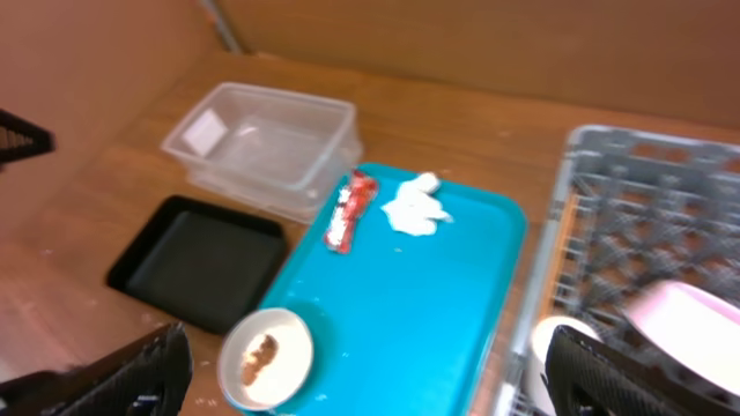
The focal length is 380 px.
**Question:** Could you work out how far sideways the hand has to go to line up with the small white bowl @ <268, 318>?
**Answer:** 13.3 cm to the left

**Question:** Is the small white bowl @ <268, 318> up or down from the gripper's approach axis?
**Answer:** down

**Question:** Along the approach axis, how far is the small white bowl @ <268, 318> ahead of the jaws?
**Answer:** about 32.2 cm

